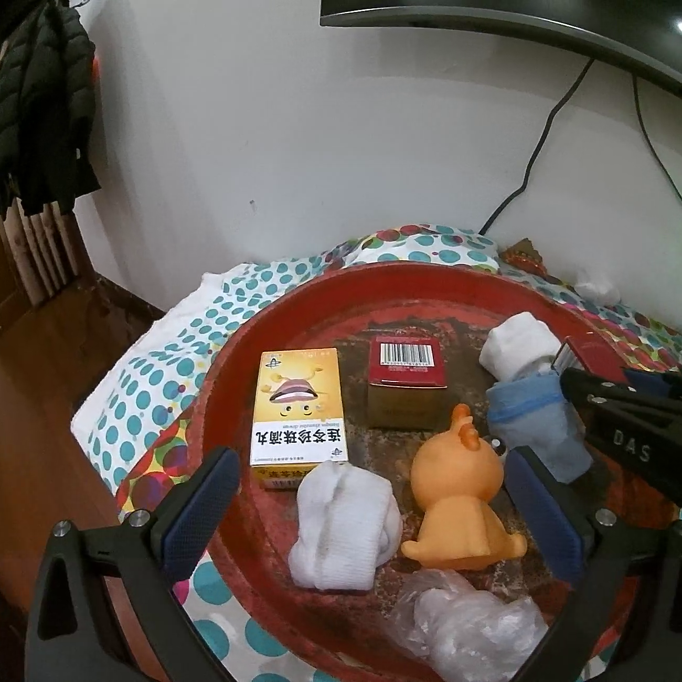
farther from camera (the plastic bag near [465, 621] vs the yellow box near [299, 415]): The yellow box
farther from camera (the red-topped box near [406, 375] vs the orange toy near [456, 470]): The red-topped box
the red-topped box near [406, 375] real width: 0.04 m
